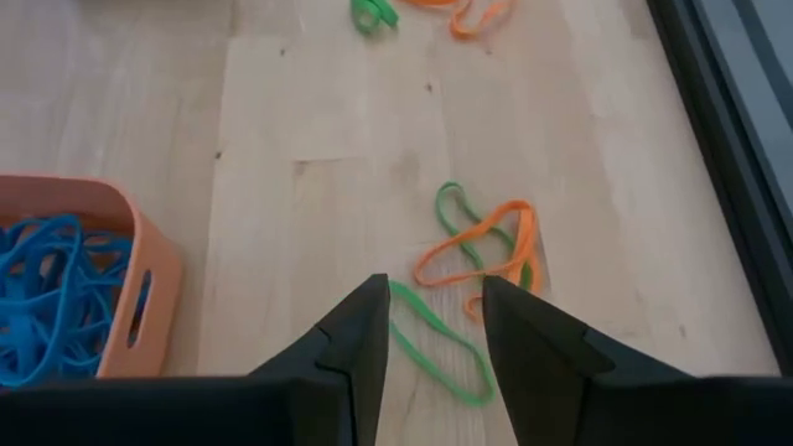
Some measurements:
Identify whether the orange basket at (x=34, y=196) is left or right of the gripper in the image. left
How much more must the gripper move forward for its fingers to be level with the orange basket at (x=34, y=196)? about 7.6 centimetres
